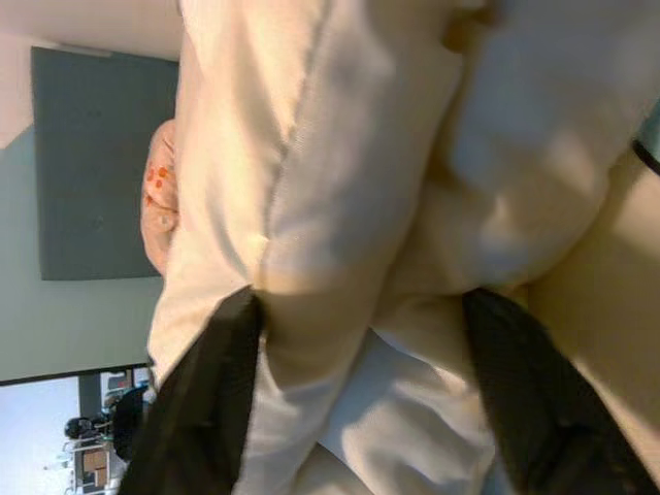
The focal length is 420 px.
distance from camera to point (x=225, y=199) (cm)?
10.4
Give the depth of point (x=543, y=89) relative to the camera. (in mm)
77
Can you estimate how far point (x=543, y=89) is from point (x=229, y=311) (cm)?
7.5
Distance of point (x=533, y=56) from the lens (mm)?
74
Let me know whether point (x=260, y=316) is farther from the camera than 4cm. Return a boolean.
True
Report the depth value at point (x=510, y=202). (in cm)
8.8
